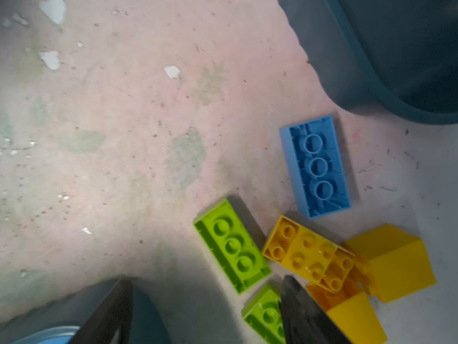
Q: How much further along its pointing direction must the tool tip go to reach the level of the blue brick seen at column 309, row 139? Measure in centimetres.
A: That'd be 9.6 cm.
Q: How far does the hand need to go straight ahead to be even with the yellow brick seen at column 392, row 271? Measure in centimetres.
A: The yellow brick seen at column 392, row 271 is 4.8 cm ahead.
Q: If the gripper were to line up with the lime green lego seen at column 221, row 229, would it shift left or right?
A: I'd say right.
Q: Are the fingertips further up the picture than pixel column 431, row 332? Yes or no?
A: Yes.
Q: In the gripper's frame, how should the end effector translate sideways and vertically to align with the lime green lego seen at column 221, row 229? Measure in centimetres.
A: Move 1.7 cm right and 4.2 cm down.
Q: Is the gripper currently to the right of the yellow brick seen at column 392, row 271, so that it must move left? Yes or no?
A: No
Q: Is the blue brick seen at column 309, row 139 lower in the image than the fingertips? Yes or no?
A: No.
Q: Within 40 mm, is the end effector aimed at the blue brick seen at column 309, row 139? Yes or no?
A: No
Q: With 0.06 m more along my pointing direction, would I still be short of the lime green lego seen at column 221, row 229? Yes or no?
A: Yes
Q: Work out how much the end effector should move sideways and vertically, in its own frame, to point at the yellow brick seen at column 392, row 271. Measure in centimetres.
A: Go 13.3 cm right and 5.2 cm down.
